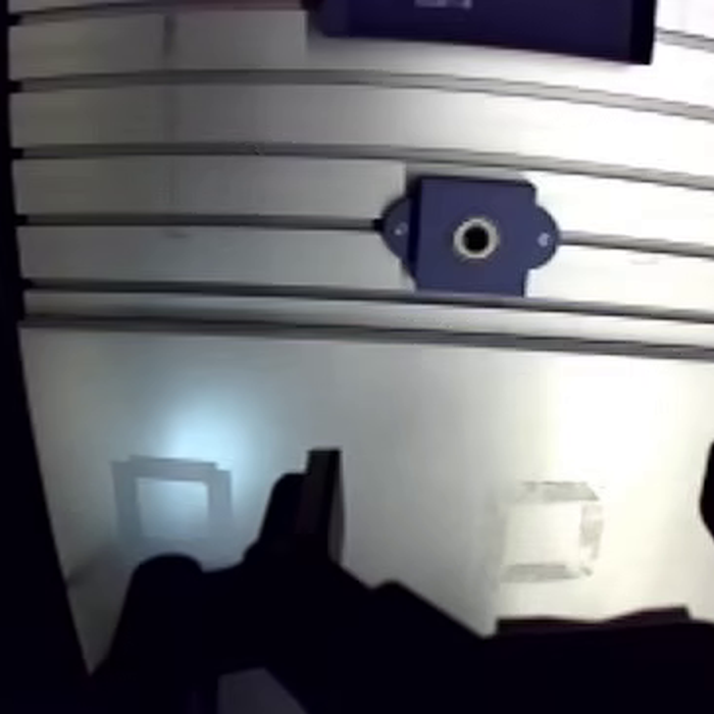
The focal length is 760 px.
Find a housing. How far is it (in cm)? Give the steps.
Location: (430, 212)
Endpoints: (377, 230), (561, 239)
Apparent span = √((561 - 377)² + (239 - 230)²) = 184 px
Physical span ≈ 12.5 cm
Distance from the camera = focal length · physical span / apparent span = 760 · 12.5 / 184 = 51.6 cm
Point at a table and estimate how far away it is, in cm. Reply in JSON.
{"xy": [350, 403], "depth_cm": 54.6}
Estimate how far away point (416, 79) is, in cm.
47.0
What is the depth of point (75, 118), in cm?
47.2
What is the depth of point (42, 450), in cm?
55.9
